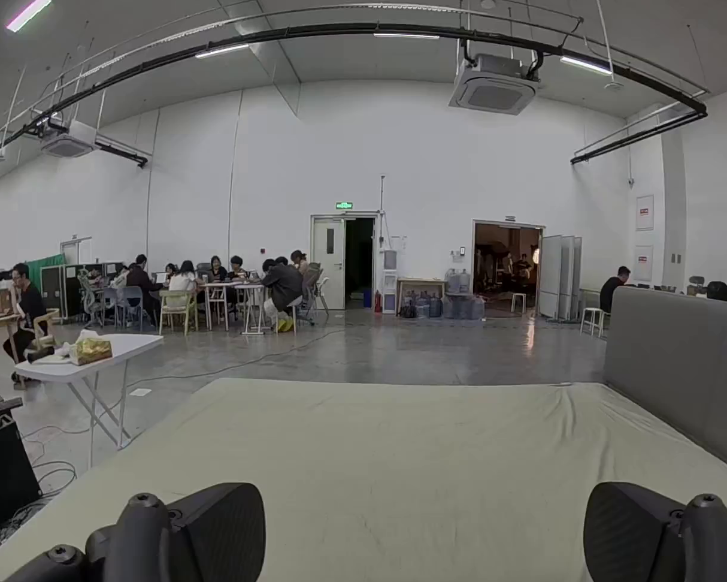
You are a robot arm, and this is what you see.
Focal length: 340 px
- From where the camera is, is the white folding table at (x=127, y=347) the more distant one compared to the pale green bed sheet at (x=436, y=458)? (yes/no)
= Yes.
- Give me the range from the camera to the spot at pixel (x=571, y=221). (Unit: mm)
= 6589
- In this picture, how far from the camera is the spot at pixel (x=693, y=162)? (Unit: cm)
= 466.5
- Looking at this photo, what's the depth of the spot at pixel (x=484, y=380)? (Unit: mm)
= 2943
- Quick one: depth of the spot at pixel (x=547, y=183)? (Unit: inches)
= 259.3
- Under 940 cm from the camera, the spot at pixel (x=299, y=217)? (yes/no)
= Yes.
